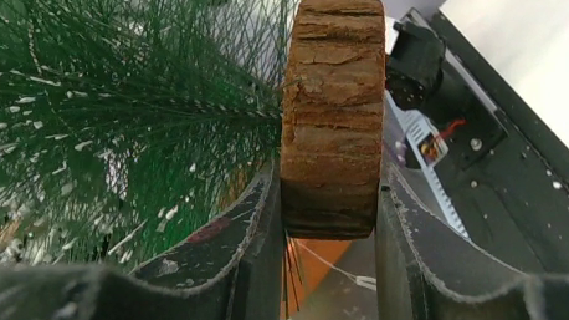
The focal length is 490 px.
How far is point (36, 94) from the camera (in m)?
0.15
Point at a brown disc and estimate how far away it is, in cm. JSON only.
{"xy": [332, 102], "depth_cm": 12.3}
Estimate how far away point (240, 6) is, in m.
0.17
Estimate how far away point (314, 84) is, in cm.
12.3
